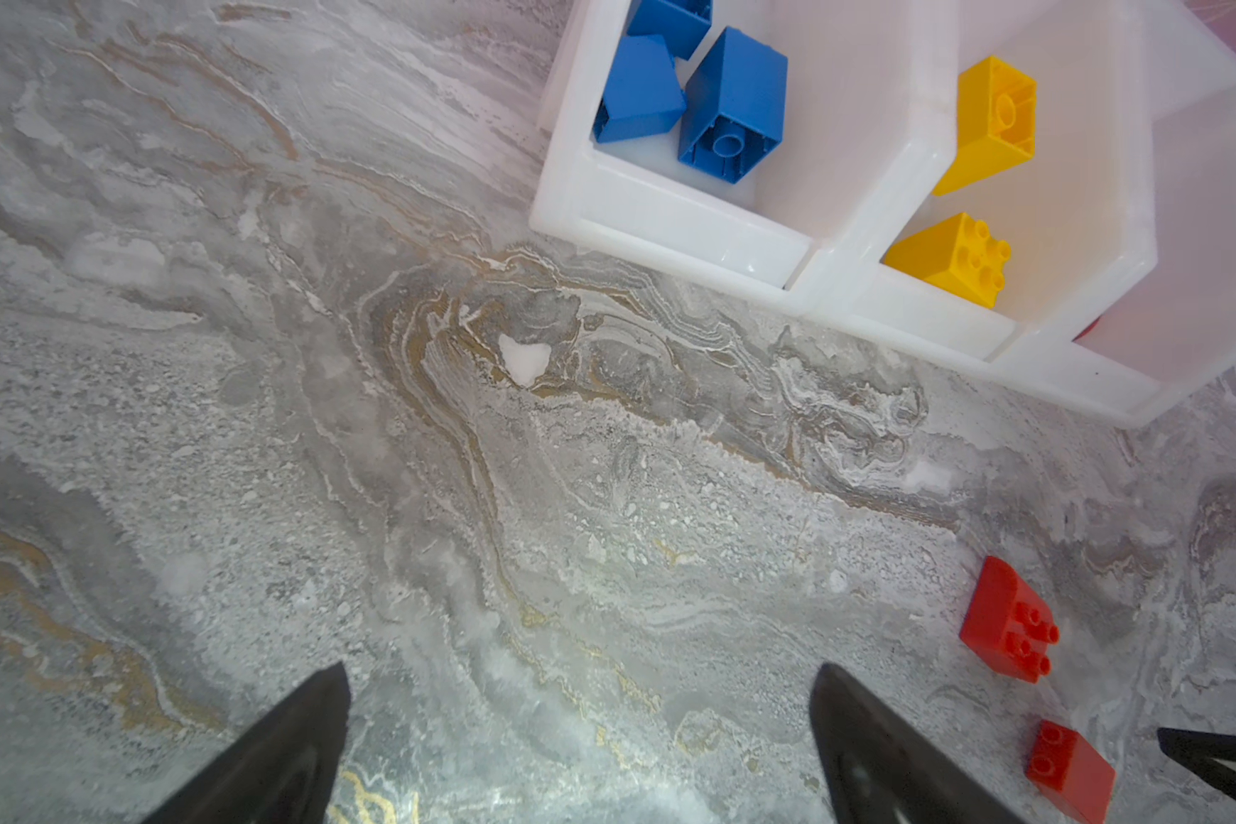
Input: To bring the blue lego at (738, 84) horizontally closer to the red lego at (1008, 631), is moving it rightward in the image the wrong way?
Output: no
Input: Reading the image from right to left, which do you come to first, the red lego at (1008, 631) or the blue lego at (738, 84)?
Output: the red lego
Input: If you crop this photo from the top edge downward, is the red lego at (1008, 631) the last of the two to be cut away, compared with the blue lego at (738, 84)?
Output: yes
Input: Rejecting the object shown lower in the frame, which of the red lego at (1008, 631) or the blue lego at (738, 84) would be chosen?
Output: the blue lego
